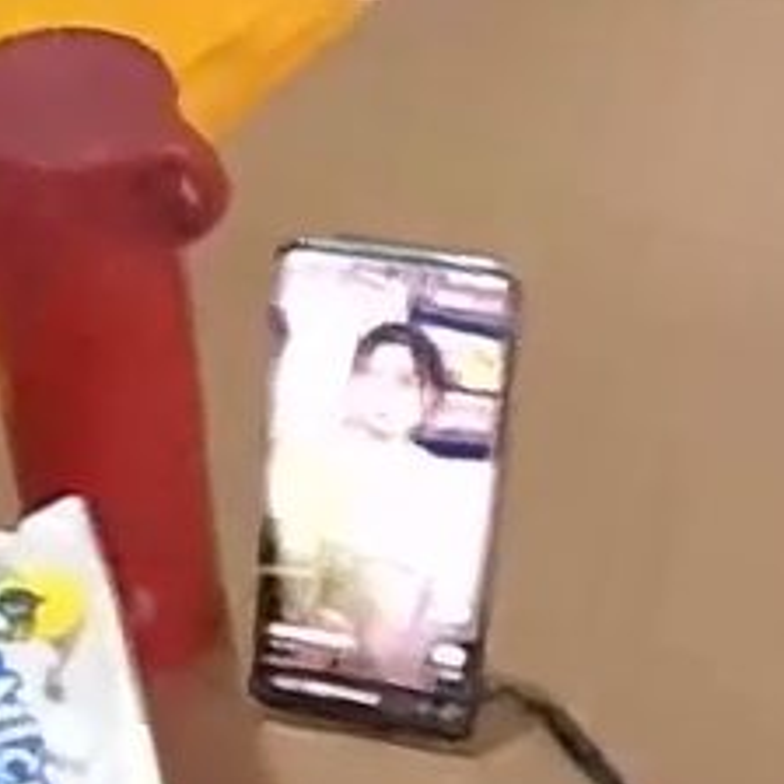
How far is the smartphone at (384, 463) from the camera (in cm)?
62.2
